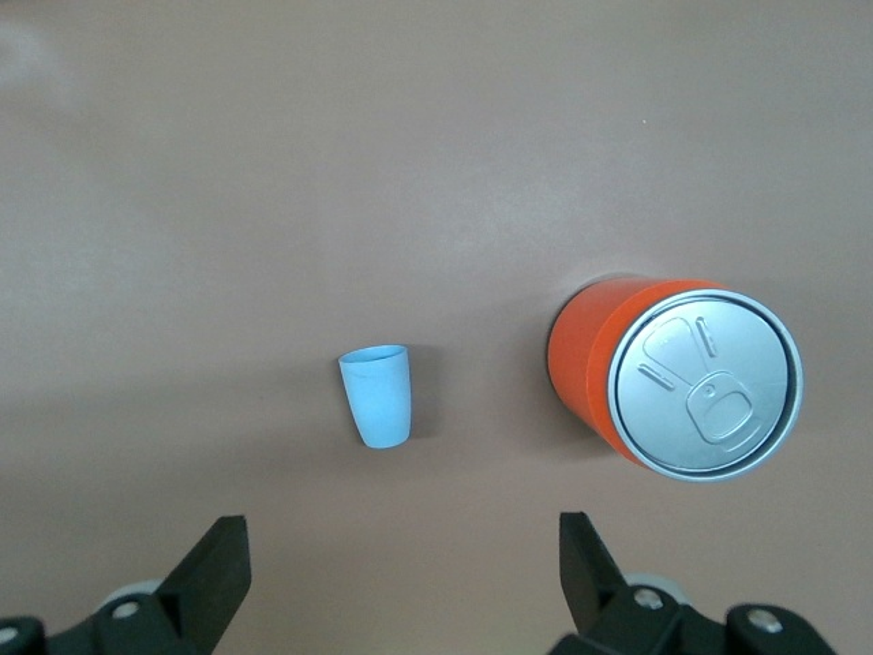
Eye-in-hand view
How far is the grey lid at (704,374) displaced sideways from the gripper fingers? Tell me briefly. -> 9.3 in to the right or so.
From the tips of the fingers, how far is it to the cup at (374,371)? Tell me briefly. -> Approximately 16.5 in.
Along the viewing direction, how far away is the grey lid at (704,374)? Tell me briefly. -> The grey lid at (704,374) sits about 17.4 in away.
